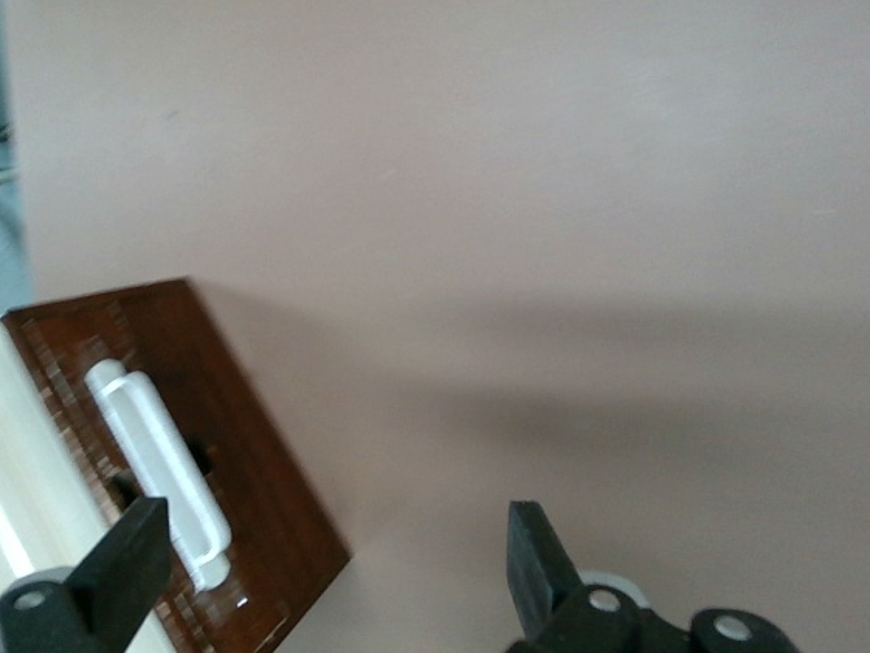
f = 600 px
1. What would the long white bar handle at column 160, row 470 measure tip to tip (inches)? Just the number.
8.1
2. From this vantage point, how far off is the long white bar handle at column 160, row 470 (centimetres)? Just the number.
48.2
